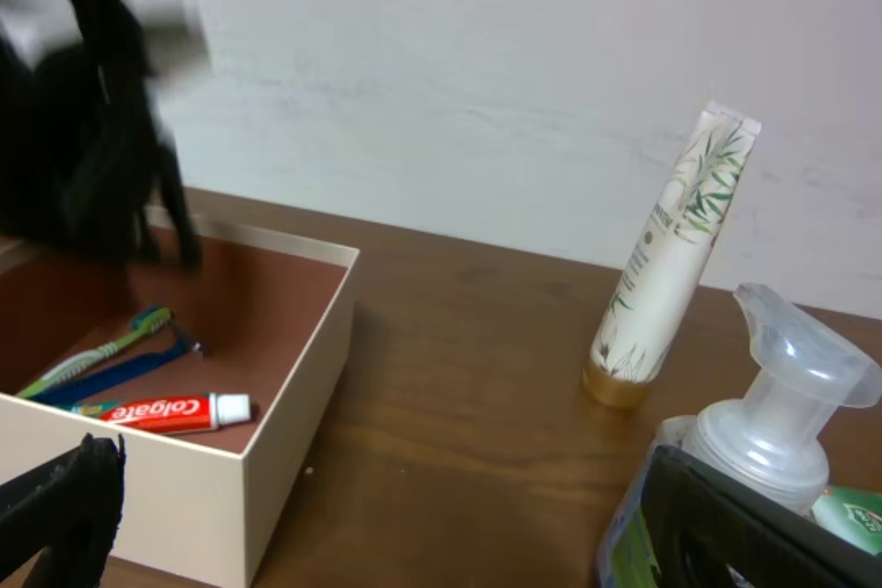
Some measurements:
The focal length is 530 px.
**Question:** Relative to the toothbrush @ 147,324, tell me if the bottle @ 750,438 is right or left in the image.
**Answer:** right

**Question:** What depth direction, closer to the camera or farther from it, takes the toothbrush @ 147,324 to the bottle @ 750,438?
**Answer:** closer

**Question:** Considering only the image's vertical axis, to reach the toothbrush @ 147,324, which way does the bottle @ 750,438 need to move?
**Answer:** up

